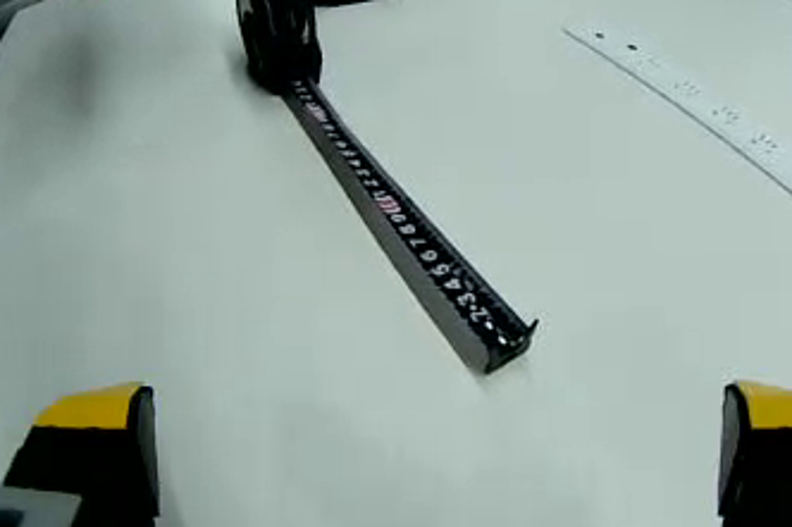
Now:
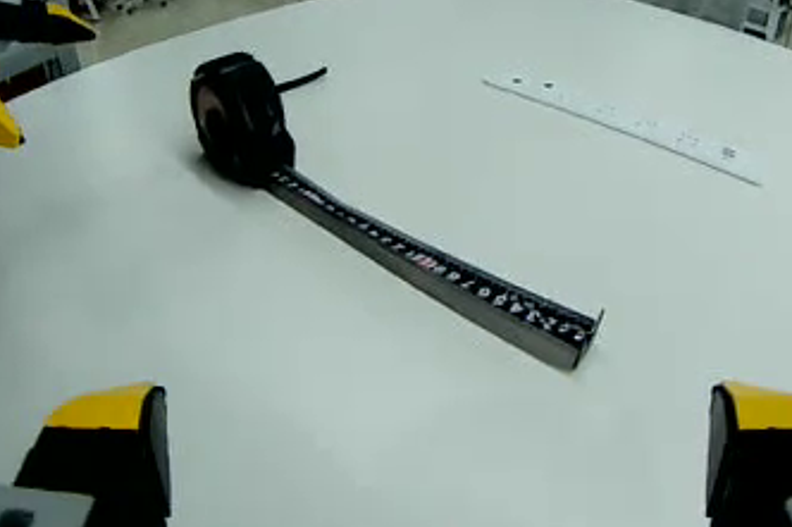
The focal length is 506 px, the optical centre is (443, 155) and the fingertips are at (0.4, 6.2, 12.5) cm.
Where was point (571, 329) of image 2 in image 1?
[499, 328]
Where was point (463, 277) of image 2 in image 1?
[417, 233]
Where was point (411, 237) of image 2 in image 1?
[388, 174]
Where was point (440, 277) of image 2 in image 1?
[394, 227]
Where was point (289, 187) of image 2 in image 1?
[303, 99]
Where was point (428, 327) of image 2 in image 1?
[369, 285]
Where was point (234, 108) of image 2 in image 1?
[262, 13]
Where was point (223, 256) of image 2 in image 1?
[220, 159]
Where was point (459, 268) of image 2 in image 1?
[418, 221]
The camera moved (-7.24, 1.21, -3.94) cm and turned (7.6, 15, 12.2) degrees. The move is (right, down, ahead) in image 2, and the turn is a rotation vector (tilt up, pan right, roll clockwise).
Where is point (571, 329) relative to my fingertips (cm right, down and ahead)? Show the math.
In image 1: (499, 328)
Lens distortion: small
With the camera's turn undone = (499, 328) rotated by (-7.6, -15, -12.2) degrees = (411, 403)
Disparity in x = 411 - 571 = -160 px
Pixels from centre = 411 - 443 = -32 px
Depth = (focal length * move right - pixels from centre * move ahead) / disparity = (506 * (-7.24) - (-32) * (-3.94)) / (-160) = (-3663.44 - 126.08) / (-160) = -3789.52 / (-160) = 23.7 cm
Right of the camera: about 6.4 cm
Down from the camera: about 8.7 cm
From the fingertips = (right, down, depth) - fingertips = (6.4, 8.7, 23.7) - (0.4, 6.2, 12.5) = (6.0, 2.5, 11.2) cm
Between the fingers? no
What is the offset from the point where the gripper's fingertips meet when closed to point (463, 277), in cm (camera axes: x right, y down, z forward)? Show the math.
In image 1: (417, 233)
Lens distortion: small
With the camera's turn undone = (417, 233) rotated by (-7.6, -15, -12.2) degrees = (303, 328)
Disparity in x = 303 - 463 = -160 px
Pixels from centre = 303 - 443 = -140 px
Depth = (focal length * move right - pixels from centre * move ahead) / disparity = (506 * (-7.24) - (-140) * (-3.94)) / (-160) = (-3663.44 - 551.6) / (-160) = -4215.04 / (-160) = 26.3 cm
Right of the camera: about 1.1 cm
Down from the camera: about 6.5 cm
From the fingertips = (right, down, depth) - fingertips = (1.1, 6.5, 26.3) - (0.4, 6.2, 12.5) = (0.7, 0.3, 13.8) cm
Between the fingers? no
